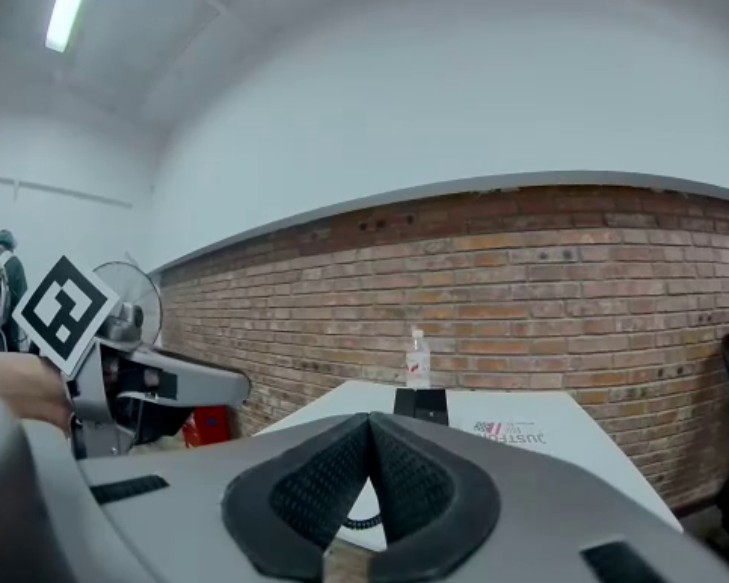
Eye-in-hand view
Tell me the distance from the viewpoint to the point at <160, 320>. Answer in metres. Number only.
1.884
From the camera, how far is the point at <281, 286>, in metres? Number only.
1.105
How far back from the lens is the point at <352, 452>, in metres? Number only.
0.087
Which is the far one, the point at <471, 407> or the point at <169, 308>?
point at <169, 308>
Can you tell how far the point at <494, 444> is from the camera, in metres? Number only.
0.070
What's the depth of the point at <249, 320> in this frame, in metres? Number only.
1.206
